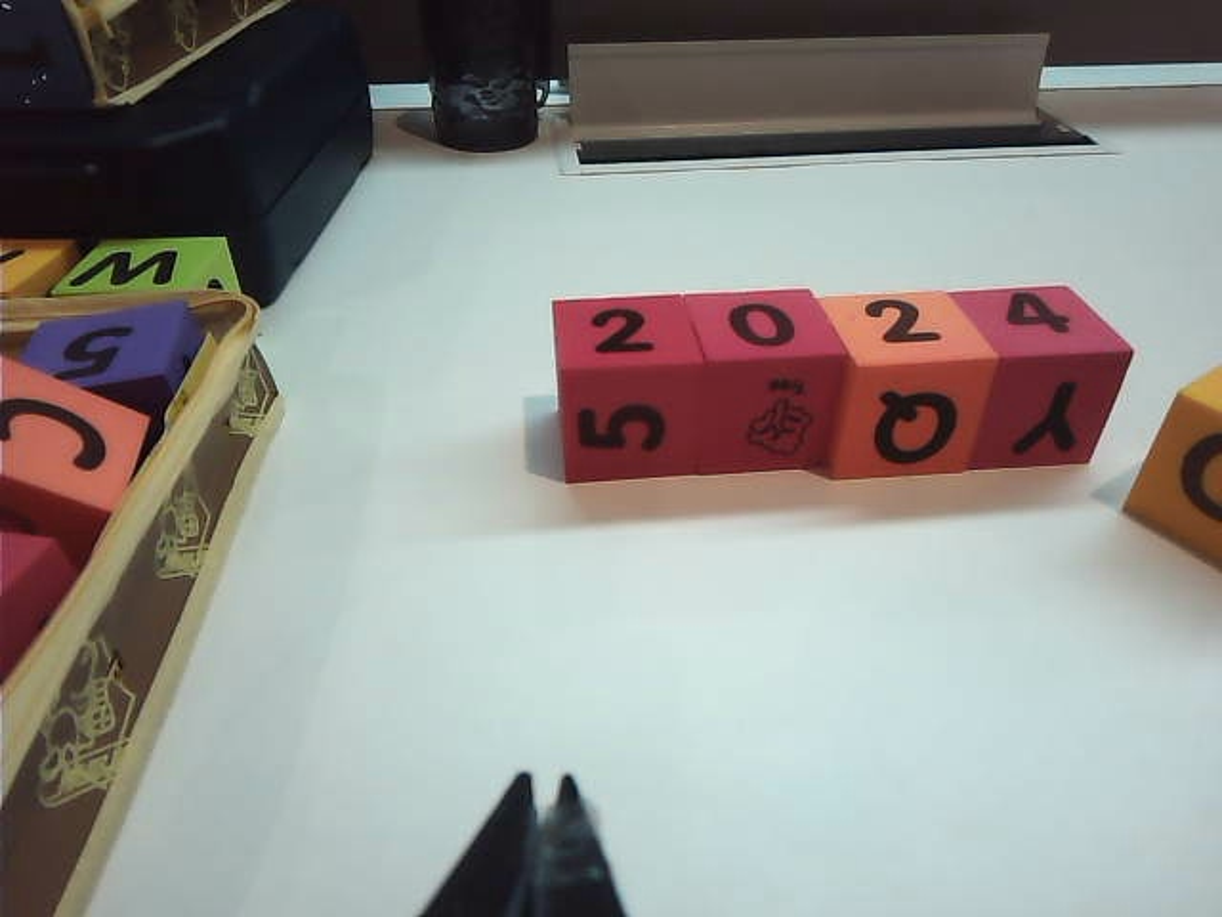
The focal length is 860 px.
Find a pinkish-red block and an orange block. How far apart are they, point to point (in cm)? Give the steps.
Pinkish-red block: pixel (631, 362), depth ≈ 29.7 cm
Orange block: pixel (913, 396), depth ≈ 30.7 cm
Gap in the image plane ≈ 10.0 cm
Depth gap = 30.7 − 29.7 = 1.0 cm
Straight-line distance = √(gap in the image plane² + depth gap²) = √(10.0² + 1.0²) = 10.0 cm
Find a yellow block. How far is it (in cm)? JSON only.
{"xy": [1177, 491], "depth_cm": 29.4}
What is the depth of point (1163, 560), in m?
0.293
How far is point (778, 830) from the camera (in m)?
0.217
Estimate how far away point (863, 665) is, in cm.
25.7
